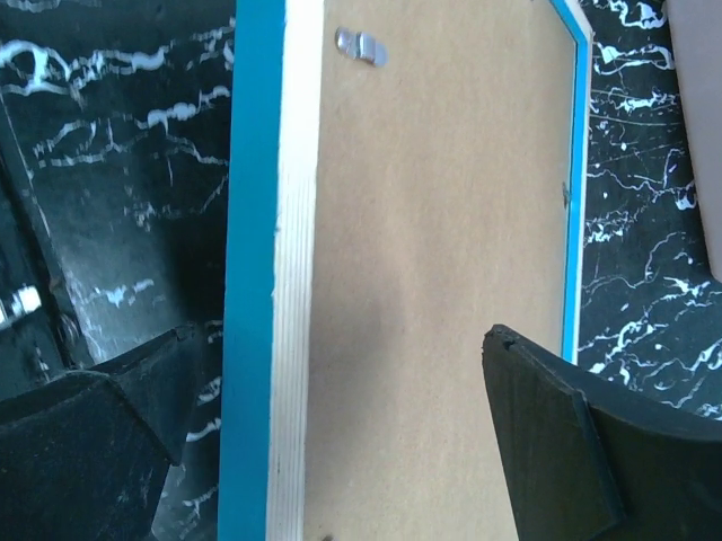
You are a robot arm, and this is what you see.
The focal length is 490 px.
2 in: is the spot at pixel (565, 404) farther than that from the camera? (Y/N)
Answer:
Y
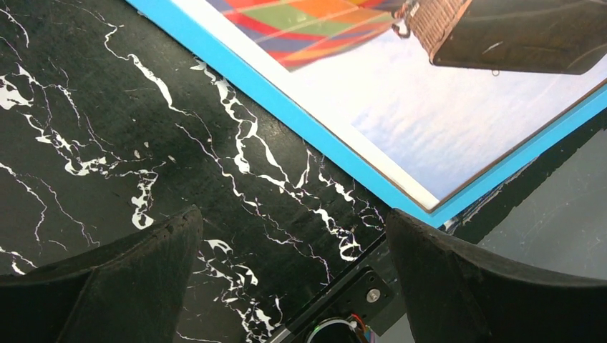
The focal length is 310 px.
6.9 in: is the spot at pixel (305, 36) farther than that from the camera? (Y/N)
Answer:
Y
